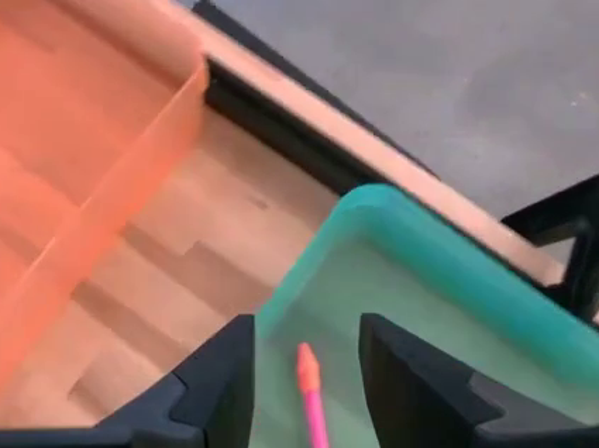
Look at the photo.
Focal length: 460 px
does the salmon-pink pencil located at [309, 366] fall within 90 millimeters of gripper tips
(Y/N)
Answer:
N.
